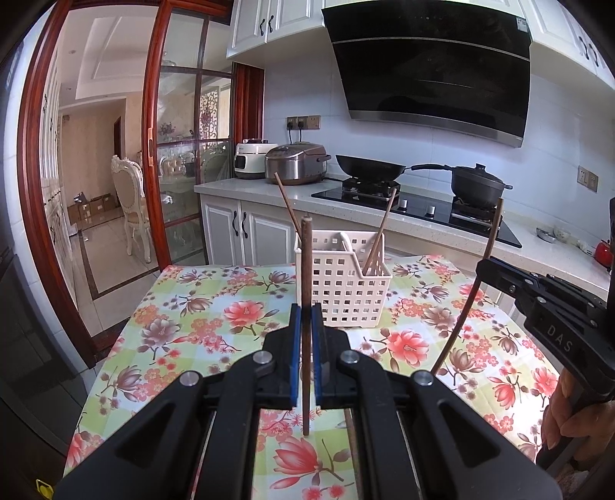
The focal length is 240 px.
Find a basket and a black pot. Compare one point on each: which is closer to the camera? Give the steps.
Basket: at (351, 297), depth: about 35.9 cm
Black pot: at (479, 188), depth: about 65.4 cm
Comparison: 35.9 < 65.4
Closer: basket
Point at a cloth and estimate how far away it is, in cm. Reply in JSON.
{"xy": [199, 318], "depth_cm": 39.6}
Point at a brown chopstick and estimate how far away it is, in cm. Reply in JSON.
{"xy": [376, 242], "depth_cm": 38.8}
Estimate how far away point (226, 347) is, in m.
0.339
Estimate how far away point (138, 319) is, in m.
0.366
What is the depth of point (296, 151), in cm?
108.6
